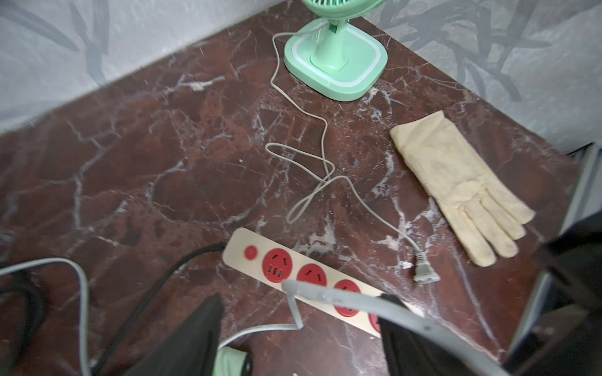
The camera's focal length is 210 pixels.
- TCP lateral offset to the cream glove at pixel (483, 212): 29.0 cm right
- range to the red button at pixel (251, 249): 26.0 cm
- lateral and vertical gripper move to the green desk fan at pixel (335, 58): 6.9 cm right, then 11.2 cm up
- the red button at pixel (251, 249) left-right offset from the gripper axis: 5.9 cm left
- the green desk fan at pixel (335, 58) distance along gripper axis: 40.1 cm
- the cream glove at pixel (483, 212) depth value: 33.1 cm
